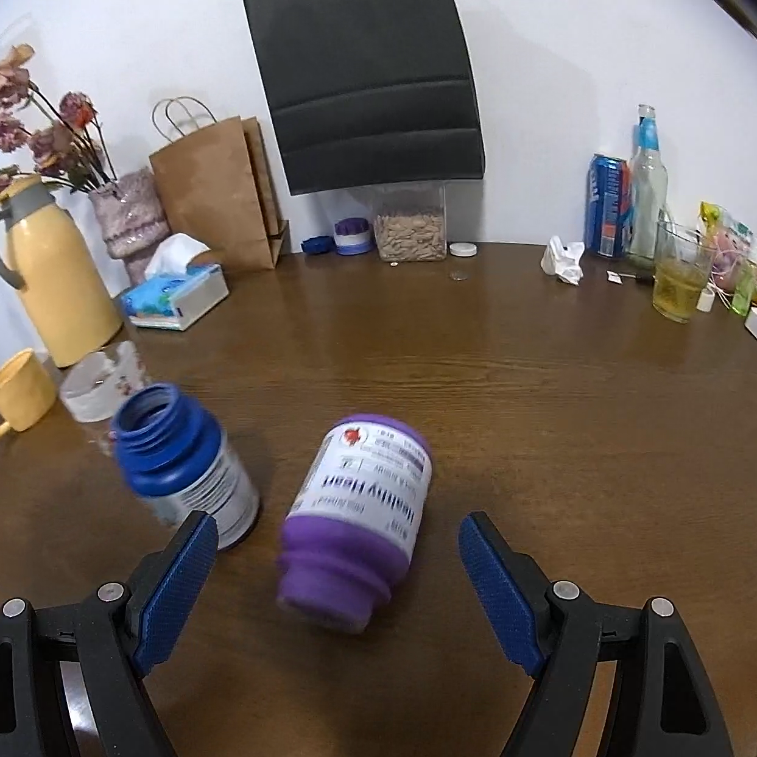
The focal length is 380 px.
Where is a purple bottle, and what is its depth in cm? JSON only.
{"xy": [349, 534], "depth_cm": 14.9}
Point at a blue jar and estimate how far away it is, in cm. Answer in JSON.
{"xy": [176, 460], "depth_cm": 17.4}
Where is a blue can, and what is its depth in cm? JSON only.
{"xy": [609, 177], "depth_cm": 34.7}
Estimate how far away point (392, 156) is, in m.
0.362
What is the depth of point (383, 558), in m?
0.150
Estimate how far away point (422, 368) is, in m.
0.315
